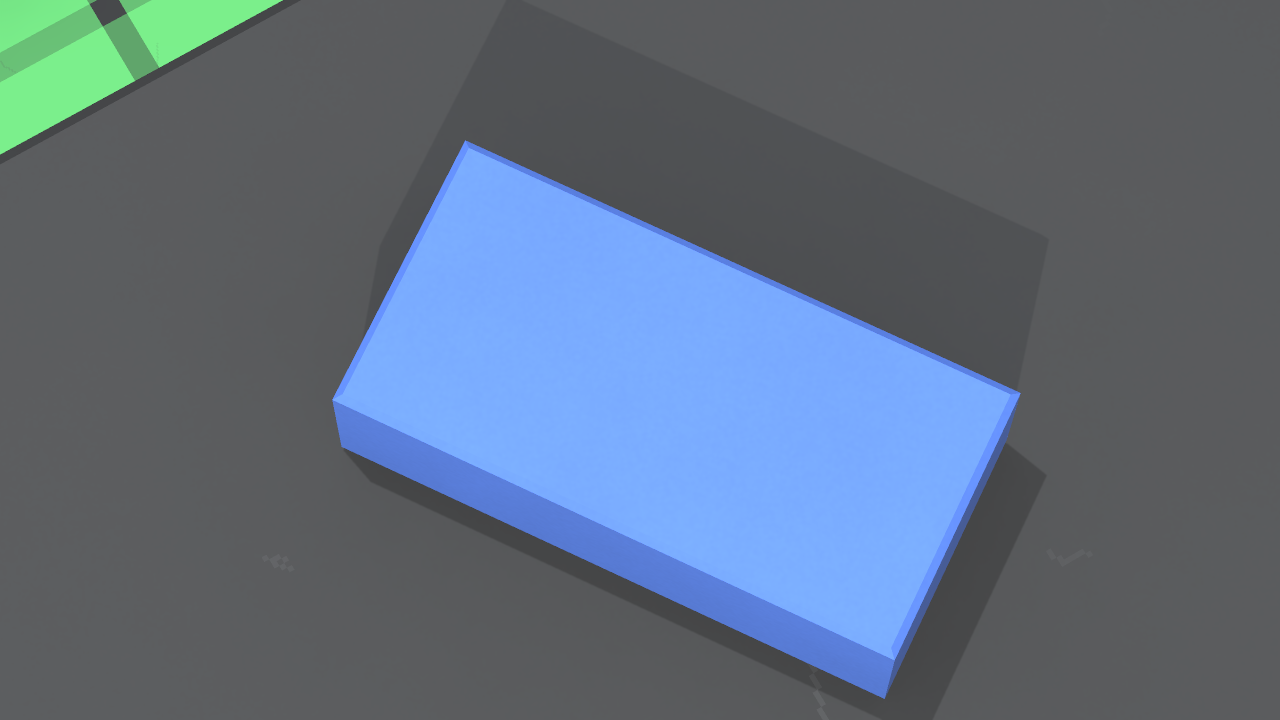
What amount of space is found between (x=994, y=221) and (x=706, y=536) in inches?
2.75

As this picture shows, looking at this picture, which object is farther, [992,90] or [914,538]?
[992,90]

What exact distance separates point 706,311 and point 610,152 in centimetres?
4.2

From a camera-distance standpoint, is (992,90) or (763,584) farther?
(992,90)

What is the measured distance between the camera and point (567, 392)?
0.634m

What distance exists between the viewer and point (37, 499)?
65.6 cm

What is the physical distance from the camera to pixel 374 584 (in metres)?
0.653

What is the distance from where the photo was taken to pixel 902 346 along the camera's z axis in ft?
2.087

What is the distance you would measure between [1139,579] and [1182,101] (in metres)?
0.068

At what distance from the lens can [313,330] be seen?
0.663 m

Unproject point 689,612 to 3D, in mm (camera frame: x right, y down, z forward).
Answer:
(7, 34, 652)

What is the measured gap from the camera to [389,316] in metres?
0.637

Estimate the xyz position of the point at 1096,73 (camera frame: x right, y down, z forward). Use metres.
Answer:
(0.063, -0.040, 0.674)

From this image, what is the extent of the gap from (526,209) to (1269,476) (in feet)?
0.353

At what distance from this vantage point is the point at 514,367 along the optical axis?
2.083 feet

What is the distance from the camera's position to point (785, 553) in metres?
0.628
